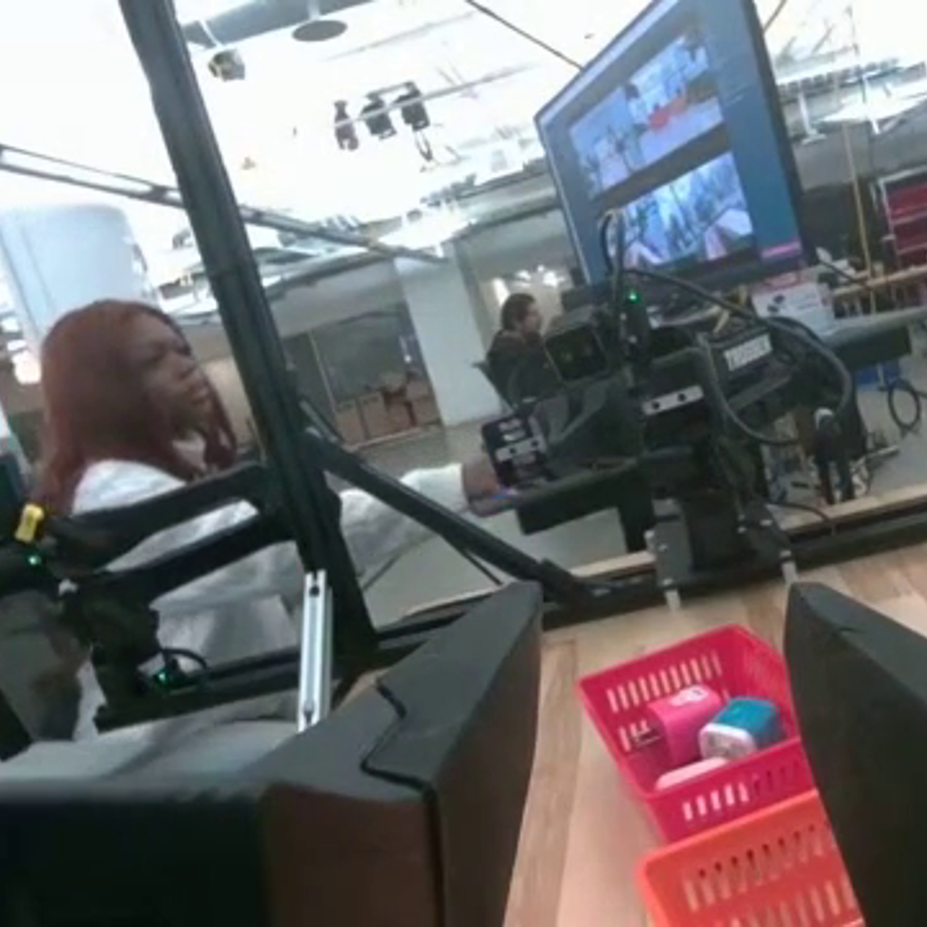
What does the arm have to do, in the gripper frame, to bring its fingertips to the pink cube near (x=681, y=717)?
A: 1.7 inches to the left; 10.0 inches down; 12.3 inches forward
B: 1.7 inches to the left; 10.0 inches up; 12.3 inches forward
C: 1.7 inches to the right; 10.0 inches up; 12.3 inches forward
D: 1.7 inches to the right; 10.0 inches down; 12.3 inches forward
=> D: 1.7 inches to the right; 10.0 inches down; 12.3 inches forward
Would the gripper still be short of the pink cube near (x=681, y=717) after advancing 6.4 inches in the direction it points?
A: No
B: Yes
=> B: Yes
